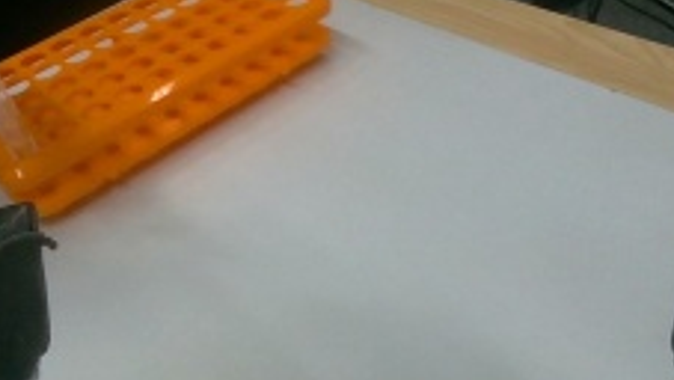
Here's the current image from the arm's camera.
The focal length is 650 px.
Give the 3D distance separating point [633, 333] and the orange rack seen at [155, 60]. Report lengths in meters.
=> 0.301 m
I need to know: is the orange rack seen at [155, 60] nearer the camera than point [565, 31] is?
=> yes
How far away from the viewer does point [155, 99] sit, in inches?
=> 14.5 in
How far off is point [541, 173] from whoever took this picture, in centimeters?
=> 36.1 cm
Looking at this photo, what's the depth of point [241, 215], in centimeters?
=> 35.8 cm
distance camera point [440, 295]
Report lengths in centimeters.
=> 30.8 cm
